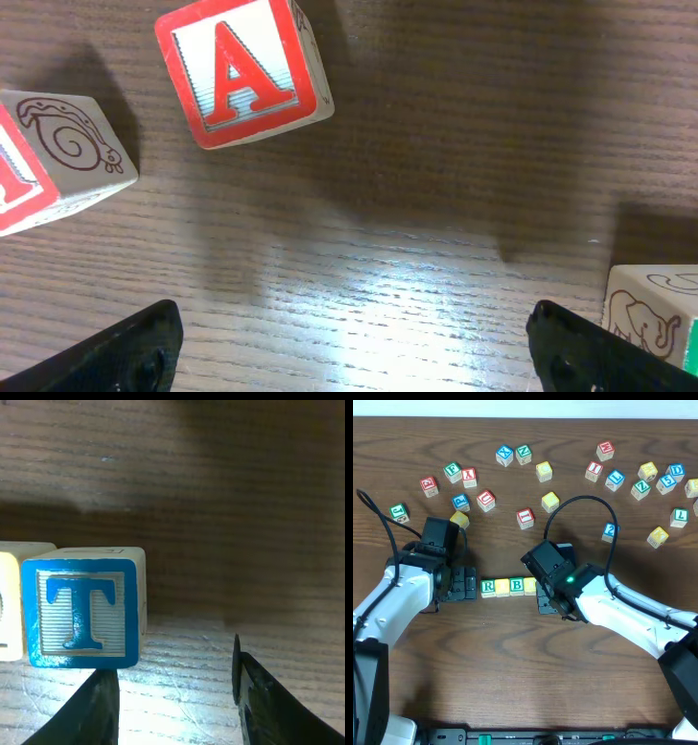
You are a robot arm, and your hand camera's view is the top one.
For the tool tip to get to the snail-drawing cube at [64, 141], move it 7.6 cm to the left, 4.4 cm up and 2.0 cm forward.
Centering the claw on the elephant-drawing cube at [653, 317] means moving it 7.9 cm to the right and 0.5 cm up.
